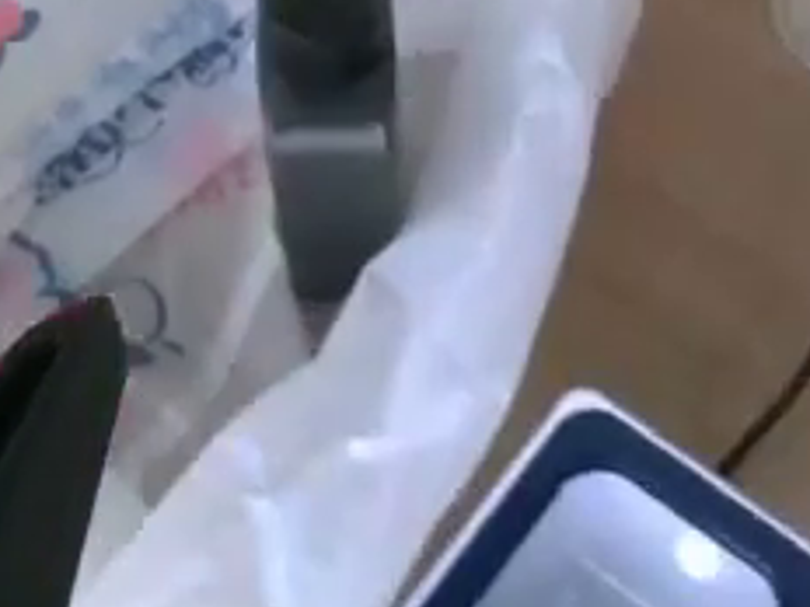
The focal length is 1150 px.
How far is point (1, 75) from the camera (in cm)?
35.8
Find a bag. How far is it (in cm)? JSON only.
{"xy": [1, 151], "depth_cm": 35.9}
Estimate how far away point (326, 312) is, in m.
0.360
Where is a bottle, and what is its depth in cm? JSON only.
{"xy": [326, 61], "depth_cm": 28.2}
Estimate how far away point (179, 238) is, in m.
0.375
